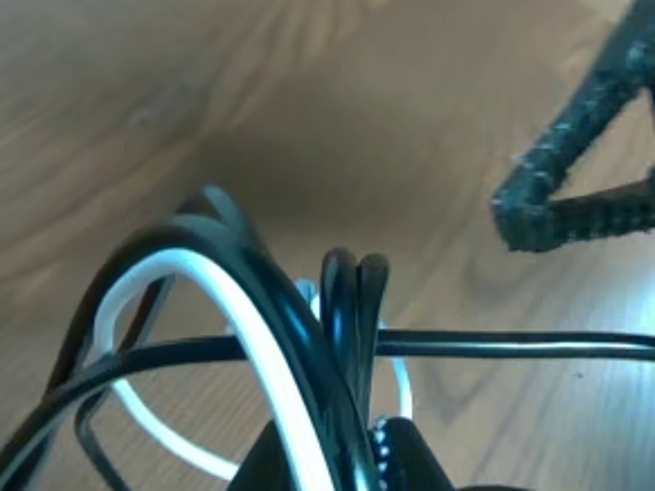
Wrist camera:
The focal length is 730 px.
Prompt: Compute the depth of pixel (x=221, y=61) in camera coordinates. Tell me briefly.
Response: The depth of pixel (x=221, y=61) is 51.9 centimetres.

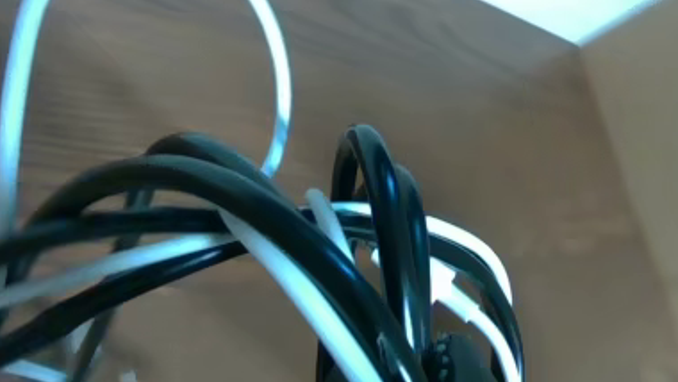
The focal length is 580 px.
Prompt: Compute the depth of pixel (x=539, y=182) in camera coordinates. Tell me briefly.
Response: The depth of pixel (x=539, y=182) is 68.4 centimetres.

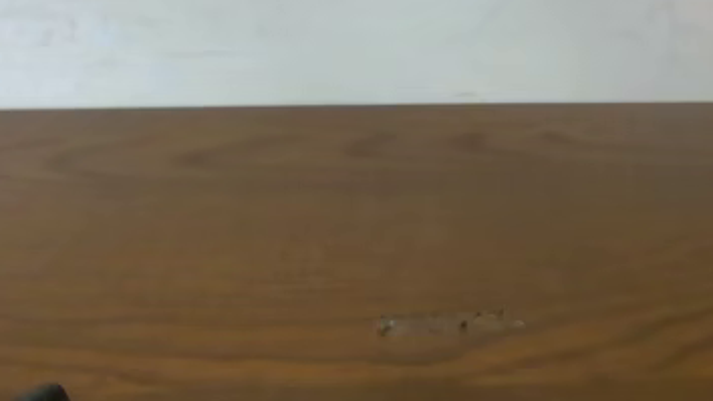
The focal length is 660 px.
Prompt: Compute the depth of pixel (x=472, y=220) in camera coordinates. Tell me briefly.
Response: The depth of pixel (x=472, y=220) is 44.3 centimetres.

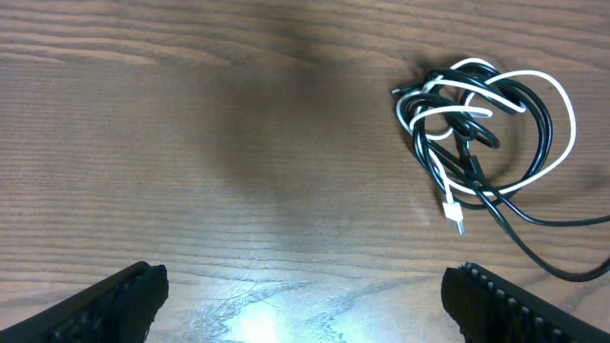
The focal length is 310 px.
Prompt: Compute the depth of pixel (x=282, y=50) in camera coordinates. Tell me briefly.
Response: The depth of pixel (x=282, y=50) is 26.3 centimetres.

